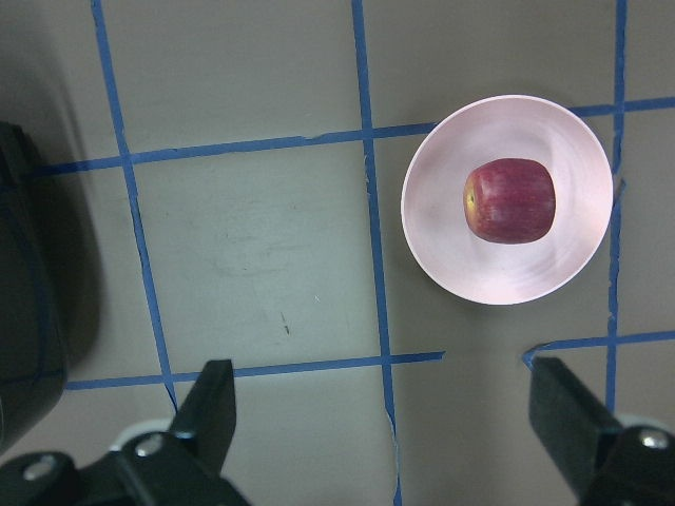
### Estimate how far pixel (134, 347) lies from the apple at (510, 200) in the physical scene.
That's roughly 407 millimeters.

### Using depth, how far is pixel (246, 206) from pixel (82, 486)?
approx 407 millimeters

### What's the distance from my viewpoint to pixel (132, 465)?
I'd estimate 93 millimeters.

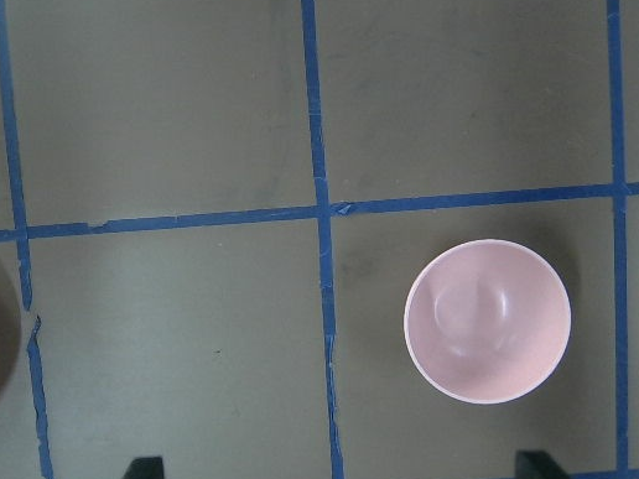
### Estimate how far the bowl at (489, 322) lies from pixel (72, 323) in the physical scene.
That's roughly 335 millimeters.

### Using depth, how far is pixel (13, 41) from pixel (561, 269)?
approx 467 millimeters

### What's the distance from my viewpoint to the bowl at (489, 322)?
I'd estimate 463 millimeters.

